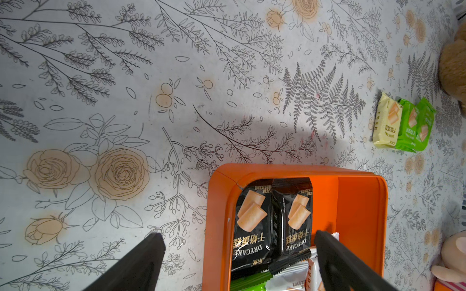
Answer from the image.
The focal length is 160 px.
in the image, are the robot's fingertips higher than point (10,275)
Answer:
yes
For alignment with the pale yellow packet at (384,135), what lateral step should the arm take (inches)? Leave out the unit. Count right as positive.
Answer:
9.0
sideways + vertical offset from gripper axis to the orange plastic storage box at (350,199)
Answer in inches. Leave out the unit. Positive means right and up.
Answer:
[6.0, -2.6]
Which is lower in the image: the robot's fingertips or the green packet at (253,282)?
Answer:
the green packet at (253,282)
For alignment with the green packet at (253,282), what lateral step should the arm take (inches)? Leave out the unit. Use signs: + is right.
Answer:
0.6
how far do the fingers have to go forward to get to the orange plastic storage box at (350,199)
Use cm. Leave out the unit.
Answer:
9.8
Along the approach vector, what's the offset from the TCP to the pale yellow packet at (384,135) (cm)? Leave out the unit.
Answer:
16.7
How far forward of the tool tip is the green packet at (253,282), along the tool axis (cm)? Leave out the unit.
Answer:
1.3
